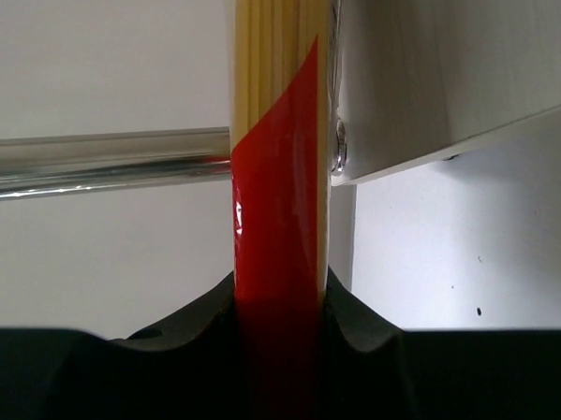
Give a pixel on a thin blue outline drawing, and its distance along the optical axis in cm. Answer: The camera can't see the thin blue outline drawing from here.
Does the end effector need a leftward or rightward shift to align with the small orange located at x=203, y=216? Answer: This image doesn't seem to have a small orange in it.
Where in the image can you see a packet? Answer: x=279, y=207
